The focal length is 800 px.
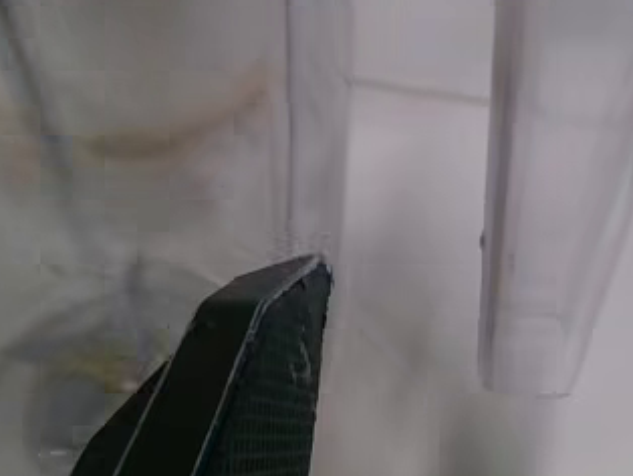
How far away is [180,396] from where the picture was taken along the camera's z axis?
6.8cm

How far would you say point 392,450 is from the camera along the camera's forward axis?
209 millimetres

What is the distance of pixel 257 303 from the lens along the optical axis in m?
0.079

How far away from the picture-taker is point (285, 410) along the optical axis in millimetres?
81

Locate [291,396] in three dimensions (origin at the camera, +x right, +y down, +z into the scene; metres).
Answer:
(-0.002, 0.016, 0.083)

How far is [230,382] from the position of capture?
0.226ft

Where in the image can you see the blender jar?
[87, 152]

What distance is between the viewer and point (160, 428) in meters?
0.065

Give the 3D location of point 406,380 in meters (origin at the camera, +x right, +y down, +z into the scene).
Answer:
(0.026, 0.040, 0.223)

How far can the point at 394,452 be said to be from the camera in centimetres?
20.9

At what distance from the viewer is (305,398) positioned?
89 mm
